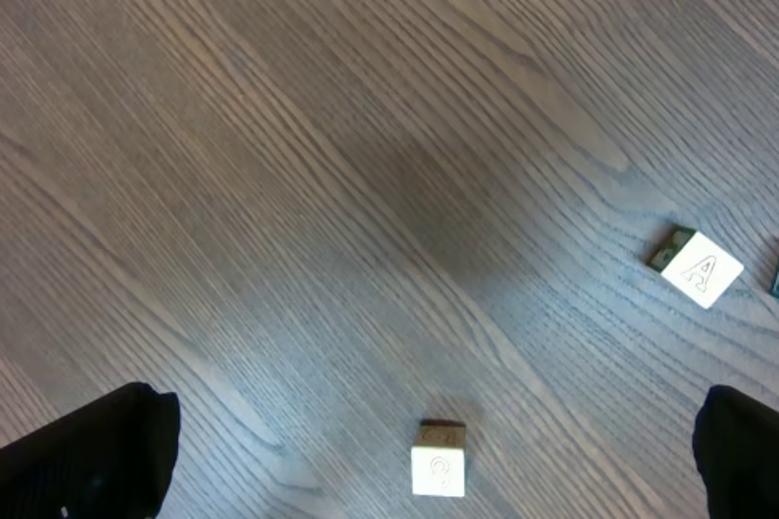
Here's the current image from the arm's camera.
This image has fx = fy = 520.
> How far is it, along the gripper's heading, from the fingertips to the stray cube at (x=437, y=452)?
14.3 cm.
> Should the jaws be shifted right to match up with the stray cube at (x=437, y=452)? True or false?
True.
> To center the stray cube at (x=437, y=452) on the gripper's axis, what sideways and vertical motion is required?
1.3 cm right, 17.5 cm down.
